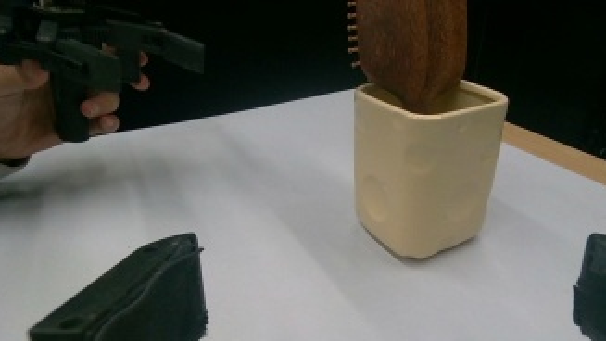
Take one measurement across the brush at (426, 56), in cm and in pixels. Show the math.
Real span ≈ 7.3 cm
Endpoints: (358, 56), (466, 56)
Span in pixels = 466 - 358 = 108 px
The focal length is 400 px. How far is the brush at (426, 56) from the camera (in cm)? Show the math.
Distance from the camera = focal length × real span / span in pixels = 400 × 7.3 / 108 = 27.0 cm
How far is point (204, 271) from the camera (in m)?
0.288
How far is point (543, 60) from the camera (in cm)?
137.1
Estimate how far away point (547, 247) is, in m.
0.305
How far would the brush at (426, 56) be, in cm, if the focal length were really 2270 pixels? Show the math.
Distance from the camera = focal length × real span / span in pixels = 2270 × 7.3 / 108 = 153.4 cm
